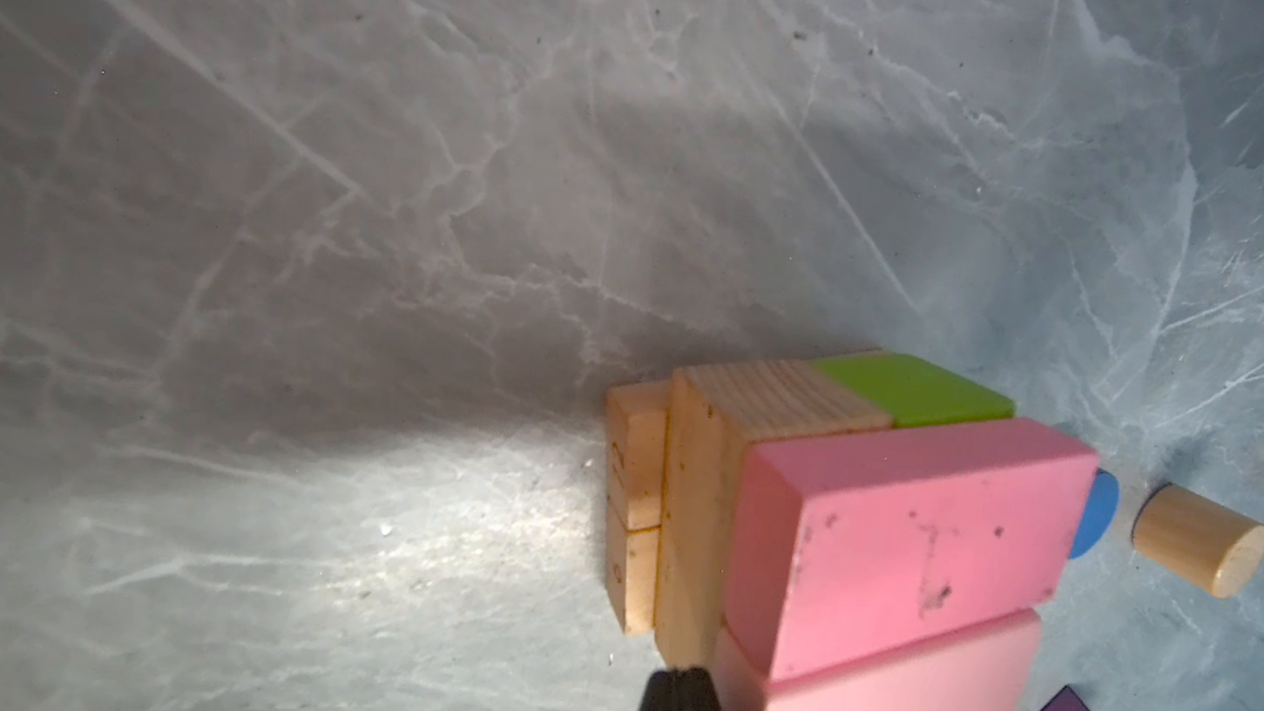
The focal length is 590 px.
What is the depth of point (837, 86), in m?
0.124
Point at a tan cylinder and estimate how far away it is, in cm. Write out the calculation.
Pixel: (1192, 533)
Edge pixels: (1182, 576), (1216, 503)
Size in the image = √((1216 - 1182)² + (576 - 503)²) = 81 px
Actual size ≈ 2.9 cm
Distance = focal length × actual size / size in the image = 590 × 2.9 / 81 = 21.1 cm
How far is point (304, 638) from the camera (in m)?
0.115
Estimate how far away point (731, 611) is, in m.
0.092
